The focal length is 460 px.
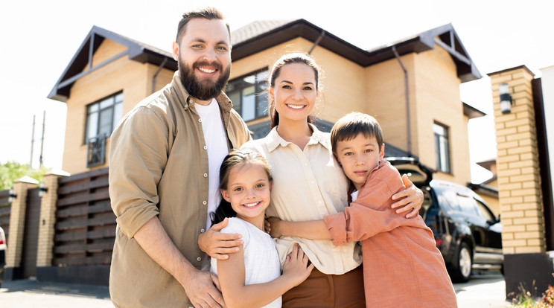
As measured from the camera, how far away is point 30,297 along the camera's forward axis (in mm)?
9453

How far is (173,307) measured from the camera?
2295 mm

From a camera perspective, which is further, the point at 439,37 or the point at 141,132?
the point at 439,37

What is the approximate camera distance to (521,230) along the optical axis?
688 centimetres

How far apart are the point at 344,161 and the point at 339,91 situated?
12722mm

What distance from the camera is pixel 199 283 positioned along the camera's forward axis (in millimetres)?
2201

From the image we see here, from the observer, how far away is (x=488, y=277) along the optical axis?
35.7 ft

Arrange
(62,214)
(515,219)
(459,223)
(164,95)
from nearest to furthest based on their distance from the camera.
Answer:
(164,95) → (515,219) → (459,223) → (62,214)

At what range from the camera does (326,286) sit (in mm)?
2461

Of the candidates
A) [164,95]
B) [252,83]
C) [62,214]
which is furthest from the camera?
[252,83]

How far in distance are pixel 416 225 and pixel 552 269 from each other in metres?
5.19

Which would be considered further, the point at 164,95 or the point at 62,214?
the point at 62,214

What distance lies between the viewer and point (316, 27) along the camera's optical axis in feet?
43.8

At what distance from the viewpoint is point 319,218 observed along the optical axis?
257 centimetres

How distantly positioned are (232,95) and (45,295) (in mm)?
8948

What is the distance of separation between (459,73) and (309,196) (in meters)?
17.5

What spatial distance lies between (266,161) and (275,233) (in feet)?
1.34

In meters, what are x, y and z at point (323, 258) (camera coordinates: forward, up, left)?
(2.49, -0.57, -0.25)

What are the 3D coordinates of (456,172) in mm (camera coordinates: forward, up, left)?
(17625, -735, -6961)

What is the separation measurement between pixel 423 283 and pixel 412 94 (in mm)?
13771

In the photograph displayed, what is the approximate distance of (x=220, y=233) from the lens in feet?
7.36

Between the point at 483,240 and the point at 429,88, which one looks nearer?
the point at 483,240

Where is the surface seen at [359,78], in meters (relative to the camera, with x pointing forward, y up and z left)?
(16.39, 2.72, -2.96)
